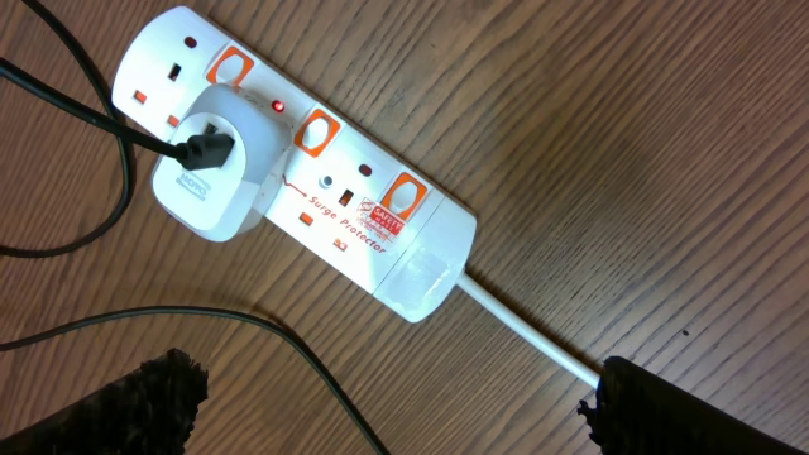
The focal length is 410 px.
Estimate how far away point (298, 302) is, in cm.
25.3
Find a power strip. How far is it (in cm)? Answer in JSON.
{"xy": [358, 206], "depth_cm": 20.8}
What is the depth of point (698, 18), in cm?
19.3
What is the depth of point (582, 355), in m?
0.235
